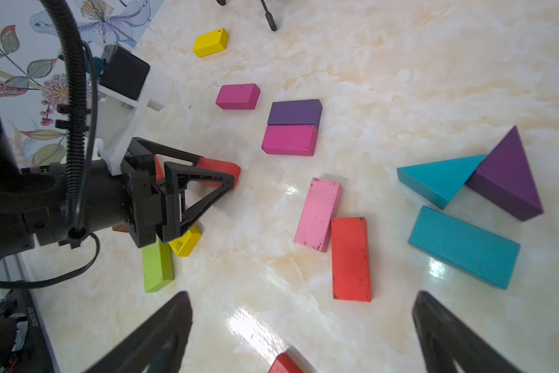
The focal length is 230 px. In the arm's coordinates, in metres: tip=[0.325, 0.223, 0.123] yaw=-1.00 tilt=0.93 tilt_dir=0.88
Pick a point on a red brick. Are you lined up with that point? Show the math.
Red brick: at (351, 260)
Where the gripper would land if lowered straight down: (349, 296)
Gap right in the image ≈ 0.003 m
Gap up in the image ≈ 0.025 m
Image right, in the arm's axes = (cos(yaw), sin(yaw)) = (cos(-1.00), sin(-1.00)) = (0.540, -0.841)
Image up, in the arm's axes = (-sin(yaw), cos(yaw)) = (0.841, 0.540)
Move = gap right × image right + gap up × image up = 0.003 × (0.540, -0.841) + 0.025 × (0.841, 0.540) = (0.023, 0.011) m
Target = tip + move = (0.325, 0.223) + (0.023, 0.011) = (0.348, 0.234) m
Length of the move = √(0.023² + 0.011²) = 0.025 m
Lined up (within 0.02 m)? 0.025 ≥ 0.02, so no
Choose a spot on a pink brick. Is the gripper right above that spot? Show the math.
Pink brick: at (317, 215)
Where the gripper would land if lowered straight down: (349, 296)
Gap right in the image ≈ -0.025 m
Gap up in the image ≈ 0.063 m
Image right, in the arm's axes = (cos(yaw), sin(yaw)) = (cos(-1.00), sin(-1.00)) = (0.540, -0.841)
Image up, in the arm's axes = (-sin(yaw), cos(yaw)) = (0.841, 0.540)
Move = gap right × image right + gap up × image up = -0.025 × (0.540, -0.841) + 0.063 × (0.841, 0.540) = (0.039, 0.055) m
Target = tip + move = (0.325, 0.223) + (0.039, 0.055) = (0.364, 0.278) m
Length of the move = √(0.039² + 0.055²) = 0.067 m
Lined up (within 0.02 m)? 0.067 ≥ 0.02, so no
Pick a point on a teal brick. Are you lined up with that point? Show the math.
Teal brick: at (465, 246)
Where the gripper would land if lowered straight down: (349, 296)
Gap right in the image ≈ 0.083 m
Gap up in the image ≈ 0.032 m
Image right, in the arm's axes = (cos(yaw), sin(yaw)) = (cos(-1.00), sin(-1.00)) = (0.540, -0.841)
Image up, in the arm's axes = (-sin(yaw), cos(yaw)) = (0.841, 0.540)
Move = gap right × image right + gap up × image up = 0.083 × (0.540, -0.841) + 0.032 × (0.841, 0.540) = (0.072, -0.053) m
Target = tip + move = (0.325, 0.223) + (0.072, -0.053) = (0.397, 0.170) m
Length of the move = √(0.072² + (-0.053)²) = 0.089 m
Lined up (within 0.02 m)? 0.089 ≥ 0.02, so no
